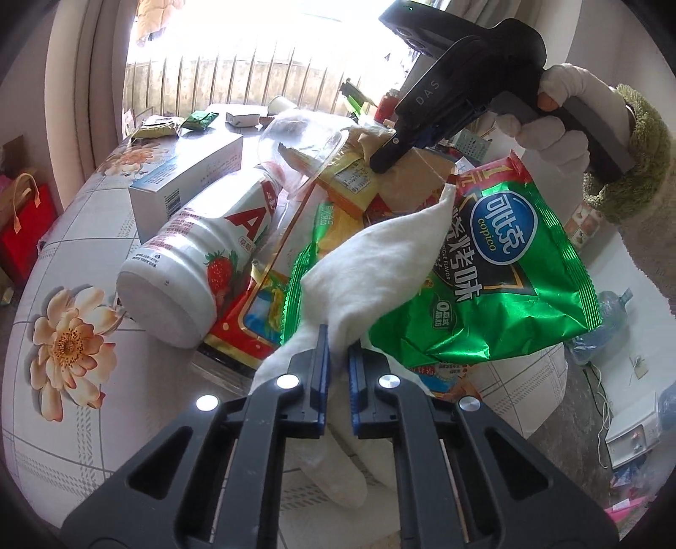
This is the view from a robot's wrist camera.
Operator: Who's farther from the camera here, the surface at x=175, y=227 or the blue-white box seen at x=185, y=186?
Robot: The blue-white box seen at x=185, y=186.
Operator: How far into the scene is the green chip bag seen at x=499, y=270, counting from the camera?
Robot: Around 147 millimetres.
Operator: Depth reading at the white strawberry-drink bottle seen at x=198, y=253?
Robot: Around 124 millimetres.
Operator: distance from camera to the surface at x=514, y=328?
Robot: Around 119 millimetres.
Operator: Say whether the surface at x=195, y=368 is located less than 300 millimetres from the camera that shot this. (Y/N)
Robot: Y.
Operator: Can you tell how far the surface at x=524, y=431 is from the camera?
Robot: Around 152 millimetres.
